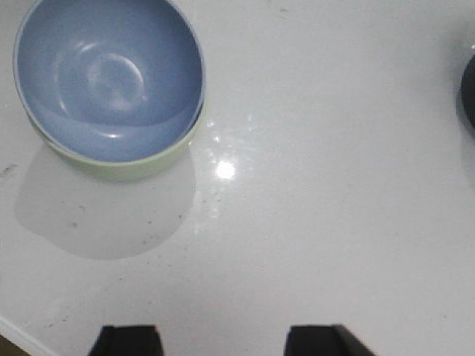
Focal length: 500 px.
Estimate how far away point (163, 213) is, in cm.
39.7
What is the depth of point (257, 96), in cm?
45.4
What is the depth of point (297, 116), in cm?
44.7
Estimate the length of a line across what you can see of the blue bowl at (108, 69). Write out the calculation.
True size: about 13.3 cm
Edge pixels: (15, 80), (203, 80)
Size in pixels = 203 - 15 = 188 px
